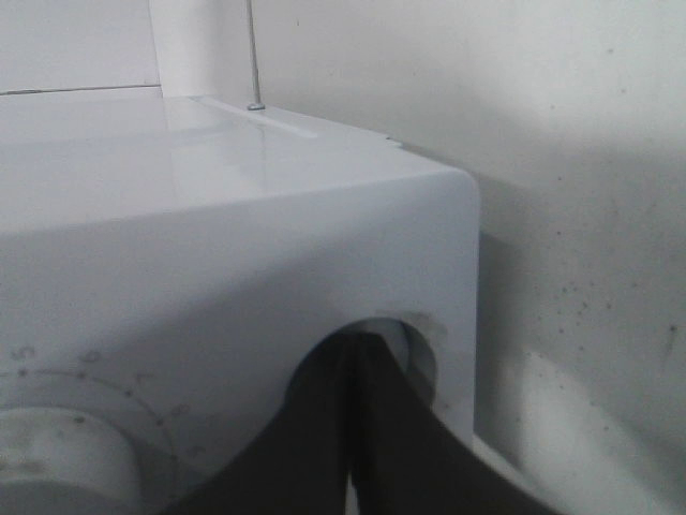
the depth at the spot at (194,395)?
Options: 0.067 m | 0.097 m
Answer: 0.097 m
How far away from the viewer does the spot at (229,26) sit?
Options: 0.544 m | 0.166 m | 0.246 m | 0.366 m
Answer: 0.366 m
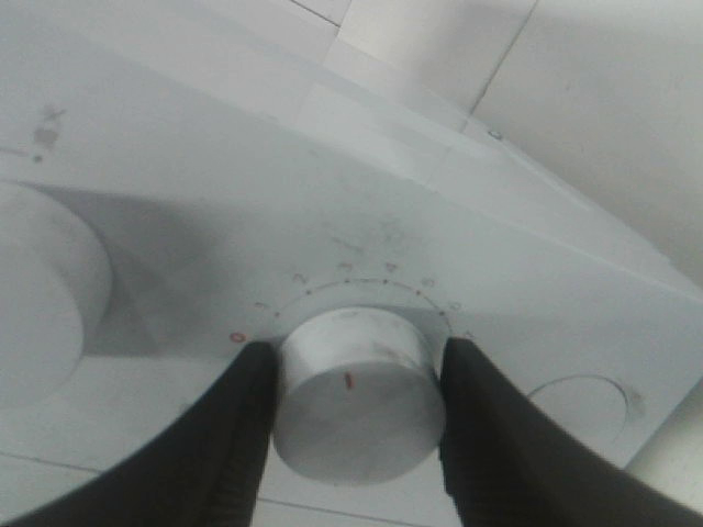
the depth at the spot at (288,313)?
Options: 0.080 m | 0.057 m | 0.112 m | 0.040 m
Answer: 0.112 m
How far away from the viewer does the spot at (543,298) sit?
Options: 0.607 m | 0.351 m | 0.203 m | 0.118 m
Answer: 0.118 m
